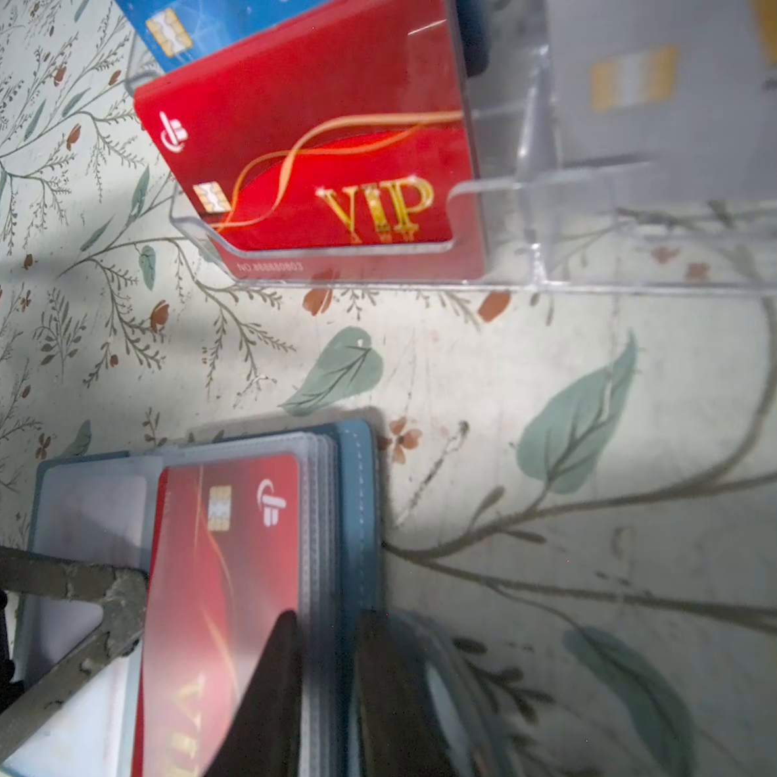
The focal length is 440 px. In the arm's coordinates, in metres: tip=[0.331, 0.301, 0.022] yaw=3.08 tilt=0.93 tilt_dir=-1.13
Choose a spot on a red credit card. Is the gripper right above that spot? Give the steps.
Red credit card: at (225, 535)
Where the gripper would land: (330, 637)
Error right in the picture ~ -0.030 m
Error up in the picture ~ 0.020 m
Picture right, in the arm's axes = (cos(yaw), sin(yaw)) = (cos(3.08), sin(3.08)) = (-0.998, 0.062)
Picture up, in the arm's axes = (-sin(yaw), cos(yaw)) = (-0.062, -0.998)
Move = error right * picture right + error up * picture up = -0.030 * (-0.998, 0.062) + 0.020 * (-0.062, -0.998) = (0.029, -0.022) m
New position = tip + move = (0.331, 0.301) + (0.029, -0.022) = (0.360, 0.279) m
Length of the move = sqrt(0.029**2 + (-0.022)**2) = 0.036 m
Lined up (within 0.02 m)? 0.036 >= 0.02, so no
